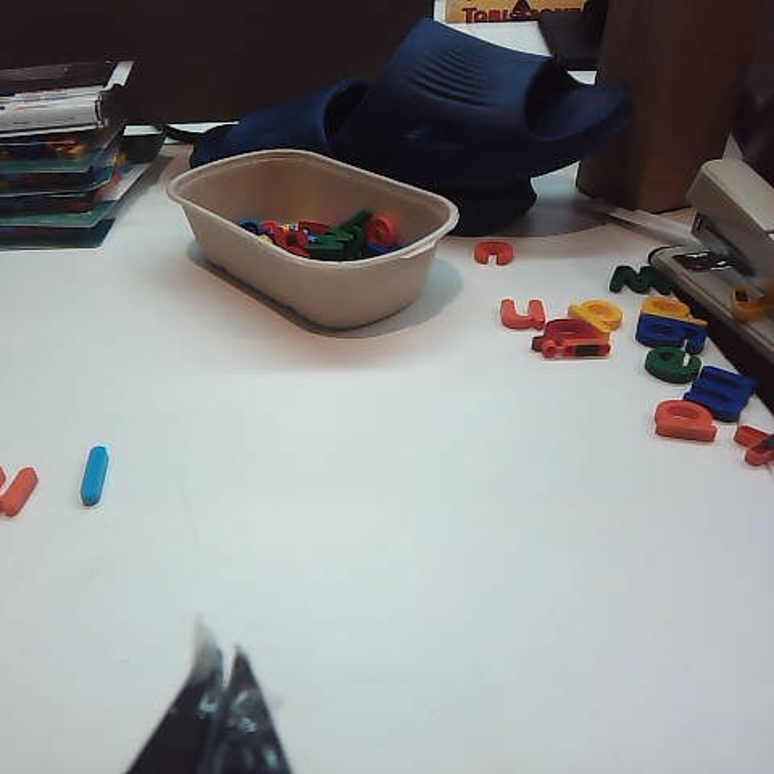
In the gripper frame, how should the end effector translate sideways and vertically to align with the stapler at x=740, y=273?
You'd move 23.8 centimeters right and 7.1 centimeters down.
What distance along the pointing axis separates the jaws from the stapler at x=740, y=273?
That'd be 30.3 centimeters.
